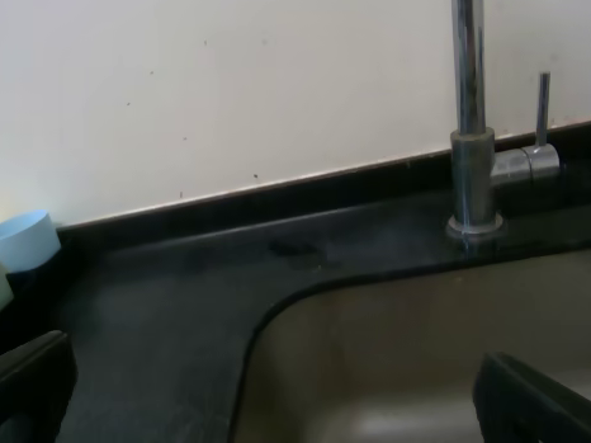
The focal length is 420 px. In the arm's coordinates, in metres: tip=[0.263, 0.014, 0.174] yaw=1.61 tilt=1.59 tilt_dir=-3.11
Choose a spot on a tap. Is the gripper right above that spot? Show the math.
Tap: pixel (471, 113)
Where the gripper would land: below the image
Error right in the image: about 0.154 m
Error up in the image: about 0.286 m
Image right, in the arm's axes = (cos(yaw), sin(yaw)) = (cos(1.61), sin(1.61)) = (-0.039, 0.999)
Image up, in the arm's axes = (-sin(yaw), cos(yaw)) = (-0.999, -0.039)
Move = error right * image right + error up * image up = 0.154 * (-0.039, 0.999) + 0.286 * (-0.999, -0.039) = (-0.292, 0.143) m
Target = tip + move = (0.263, 0.014) + (-0.292, 0.143) = (-0.029, 0.157) m
Distance to move = sqrt((-0.292)^2 + 0.143^2) = 0.325 m
Lined up (within 0.02 m)? 0.325 >= 0.02, so no
